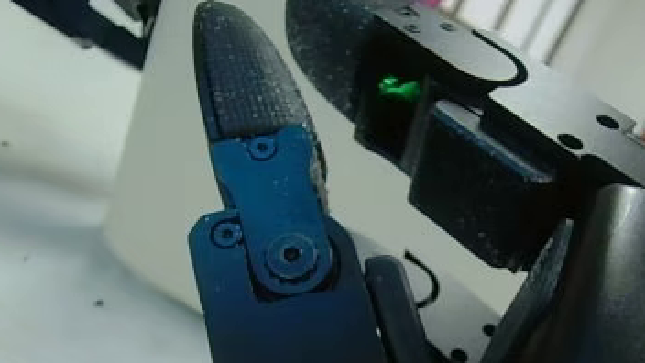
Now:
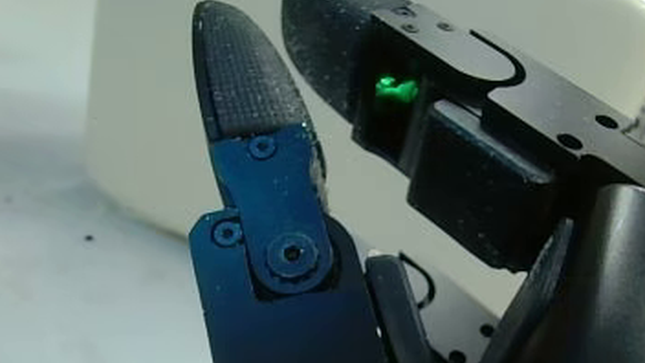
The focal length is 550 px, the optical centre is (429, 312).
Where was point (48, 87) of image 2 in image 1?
[72, 142]
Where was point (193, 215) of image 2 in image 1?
hidden
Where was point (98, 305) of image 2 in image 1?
out of view
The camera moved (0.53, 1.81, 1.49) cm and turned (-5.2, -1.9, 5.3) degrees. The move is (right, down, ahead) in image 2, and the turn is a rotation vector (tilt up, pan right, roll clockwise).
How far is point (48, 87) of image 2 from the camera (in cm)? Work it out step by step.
In image 1: (72, 142)
Lens distortion: small
Corrected for the turn = (72, 142) rotated by (5.2, 1.9, -5.3) degrees = (71, 124)
Parallax in y = 124 − 87 = 37 px
Pixels from centre = 124 − 312 = -188 px
Depth = (focal length × move down − pixels from centre × move ahead) / parallax = (550 × 1.81 − (-188) × 1.49) / 37 = (995.5 − (-280.12)) / 37 = 1275.62 / 37 = 34.5 cm
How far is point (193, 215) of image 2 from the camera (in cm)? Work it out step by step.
In image 1: hidden, so can't triangulate
Estimated depth ≈ 24.7 cm
